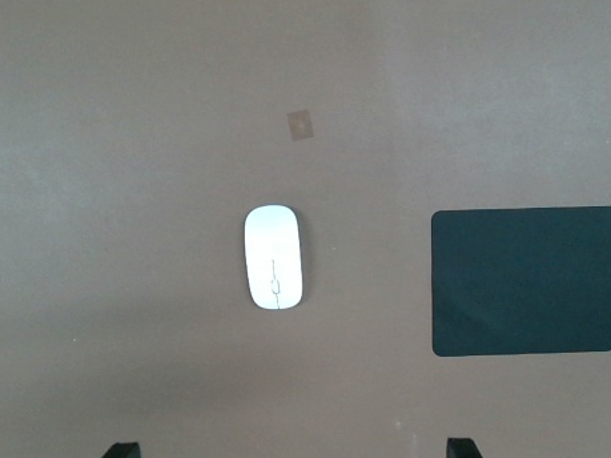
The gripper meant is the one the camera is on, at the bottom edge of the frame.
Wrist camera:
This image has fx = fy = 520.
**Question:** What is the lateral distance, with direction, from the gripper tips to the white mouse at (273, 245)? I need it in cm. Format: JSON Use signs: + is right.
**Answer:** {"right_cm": -5.0}

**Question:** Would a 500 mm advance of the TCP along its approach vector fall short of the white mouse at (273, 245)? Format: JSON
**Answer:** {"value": false}

